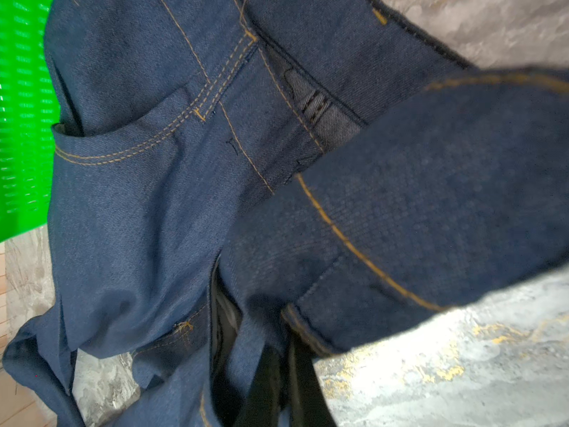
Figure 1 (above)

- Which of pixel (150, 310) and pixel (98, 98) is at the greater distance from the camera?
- Pixel (150, 310).
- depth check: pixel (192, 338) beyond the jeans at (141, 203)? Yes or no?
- Yes.
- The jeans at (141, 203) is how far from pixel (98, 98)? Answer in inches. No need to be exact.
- 3 in.
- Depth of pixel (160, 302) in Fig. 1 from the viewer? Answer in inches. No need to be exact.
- 8 in.
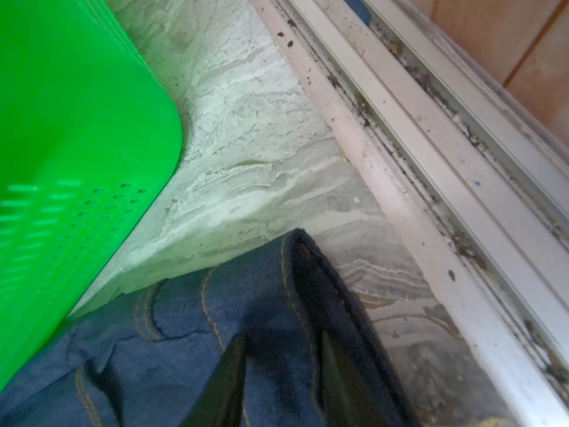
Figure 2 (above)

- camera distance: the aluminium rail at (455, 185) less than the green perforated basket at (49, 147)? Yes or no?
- No.
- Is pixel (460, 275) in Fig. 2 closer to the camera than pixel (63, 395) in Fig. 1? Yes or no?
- Yes.
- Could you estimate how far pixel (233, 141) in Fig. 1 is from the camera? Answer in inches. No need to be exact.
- 6 in.
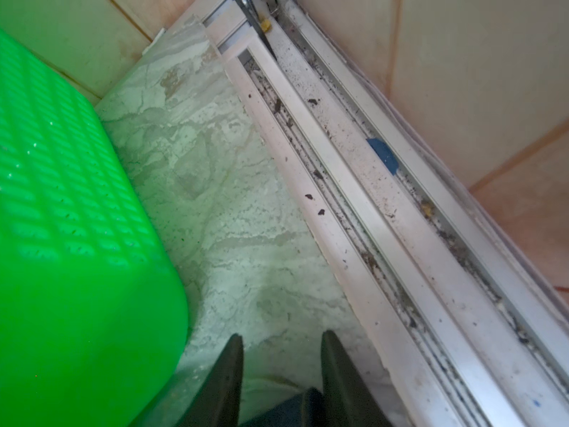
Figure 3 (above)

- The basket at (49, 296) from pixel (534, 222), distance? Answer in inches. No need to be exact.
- 7 in.
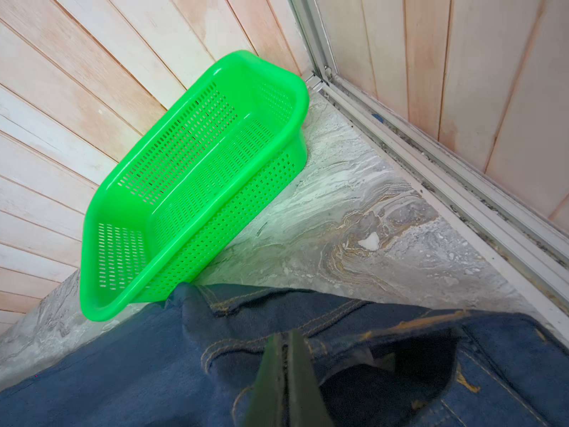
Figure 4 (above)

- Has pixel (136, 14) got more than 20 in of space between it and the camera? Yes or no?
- No.
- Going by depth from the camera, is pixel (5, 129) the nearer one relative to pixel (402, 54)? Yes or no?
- No.
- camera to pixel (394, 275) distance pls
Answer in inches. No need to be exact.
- 9 in.
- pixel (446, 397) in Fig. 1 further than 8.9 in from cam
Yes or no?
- No.
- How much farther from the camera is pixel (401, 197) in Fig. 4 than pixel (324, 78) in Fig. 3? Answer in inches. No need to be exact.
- 3 in.
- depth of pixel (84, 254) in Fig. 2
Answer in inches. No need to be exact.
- 5 in.
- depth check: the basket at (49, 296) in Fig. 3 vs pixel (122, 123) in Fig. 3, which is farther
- Pixel (122, 123) in Fig. 3.
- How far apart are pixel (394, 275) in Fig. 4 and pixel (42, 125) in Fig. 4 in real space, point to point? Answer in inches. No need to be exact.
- 22 in.
